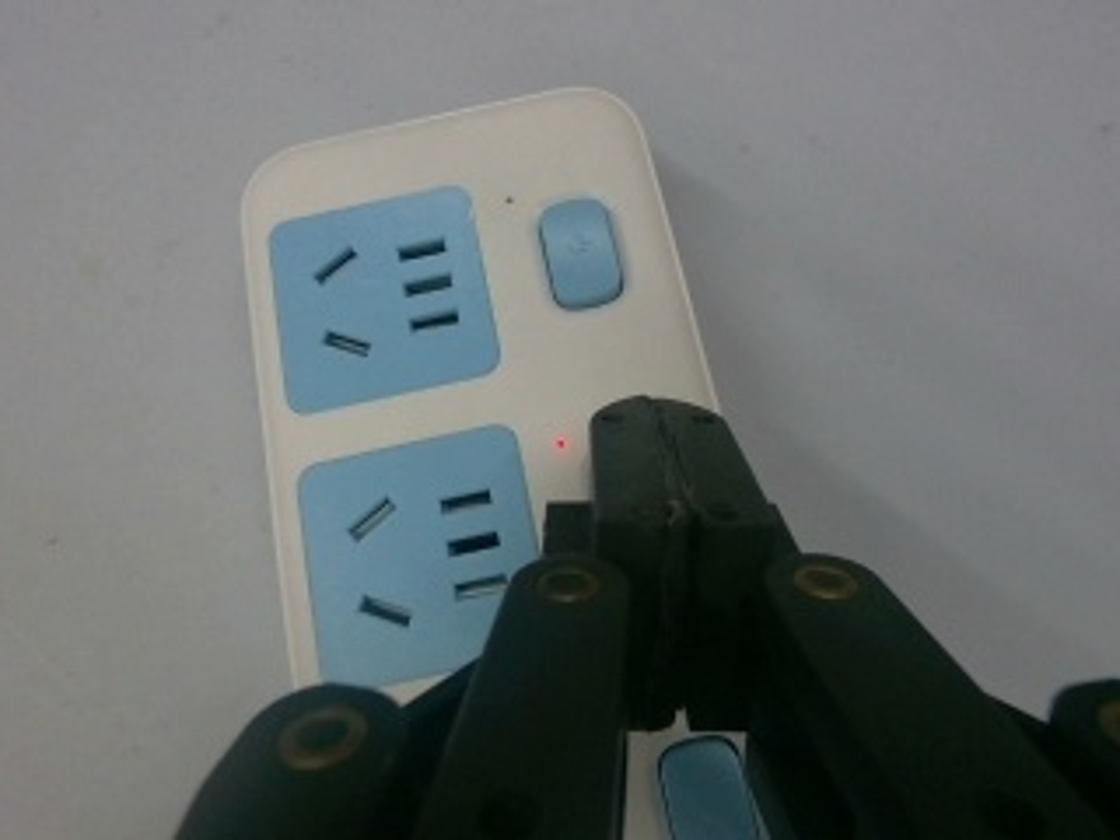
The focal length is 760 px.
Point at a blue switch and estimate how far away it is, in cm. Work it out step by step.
Position in the image: (582, 257)
Edge pixels: (549, 261), (614, 246)
Size in the image = sqrt((614 - 549)**2 + (261 - 246)**2) = 67 px
Real size ~ 1.1 cm
Depth = focal length * real size / size in the image = 760 * 1.1 / 67 = 12.5 cm
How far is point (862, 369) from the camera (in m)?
0.145
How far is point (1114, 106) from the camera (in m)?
0.156
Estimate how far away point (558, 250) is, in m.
0.122
